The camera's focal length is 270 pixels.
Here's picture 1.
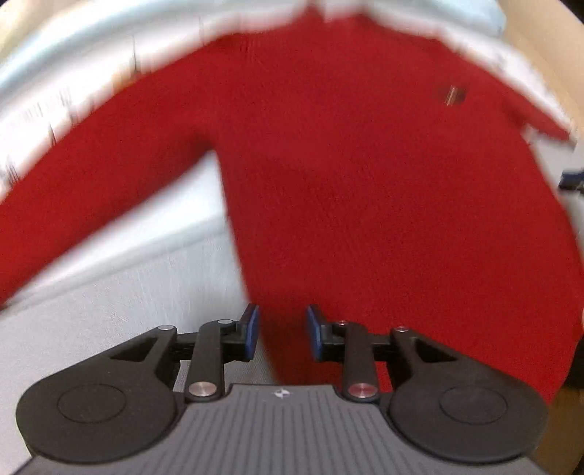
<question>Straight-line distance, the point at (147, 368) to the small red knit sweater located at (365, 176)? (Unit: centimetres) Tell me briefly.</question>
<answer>Close to 20.3cm.</answer>
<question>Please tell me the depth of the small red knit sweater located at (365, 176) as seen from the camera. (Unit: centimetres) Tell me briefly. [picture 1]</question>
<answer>The small red knit sweater located at (365, 176) sits about 21.2cm away.</answer>
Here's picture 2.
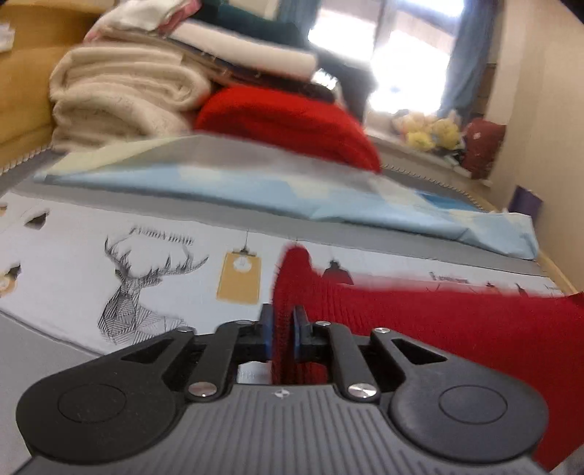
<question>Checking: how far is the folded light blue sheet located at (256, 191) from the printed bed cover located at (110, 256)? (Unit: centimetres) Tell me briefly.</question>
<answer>Approximately 37.9cm.</answer>
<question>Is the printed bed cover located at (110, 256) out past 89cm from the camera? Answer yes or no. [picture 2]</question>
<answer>no</answer>
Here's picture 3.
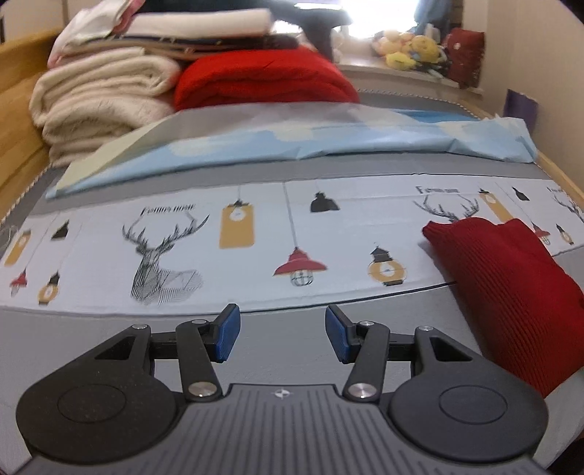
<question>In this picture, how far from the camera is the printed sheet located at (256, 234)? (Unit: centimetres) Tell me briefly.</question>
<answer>That's 46.9cm.</answer>
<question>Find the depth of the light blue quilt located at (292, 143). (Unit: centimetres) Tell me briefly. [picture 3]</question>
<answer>Looks like 69.5cm.</answer>
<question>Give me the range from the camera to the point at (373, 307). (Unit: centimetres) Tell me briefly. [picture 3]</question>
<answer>Roughly 35.7cm.</answer>
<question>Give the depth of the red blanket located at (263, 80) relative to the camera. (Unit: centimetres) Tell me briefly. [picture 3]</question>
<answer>Its depth is about 66.2cm.</answer>
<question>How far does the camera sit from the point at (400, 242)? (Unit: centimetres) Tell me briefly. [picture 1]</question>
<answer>The camera is 19.5cm from the point at (400, 242).</answer>
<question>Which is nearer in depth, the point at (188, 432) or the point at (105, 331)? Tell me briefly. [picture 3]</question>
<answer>Looks like the point at (188, 432).</answer>
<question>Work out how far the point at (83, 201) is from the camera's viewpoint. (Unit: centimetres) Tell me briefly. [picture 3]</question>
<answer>Maybe 57.3cm.</answer>
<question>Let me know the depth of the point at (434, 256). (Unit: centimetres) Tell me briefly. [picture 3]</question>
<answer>That's 41.9cm.</answer>
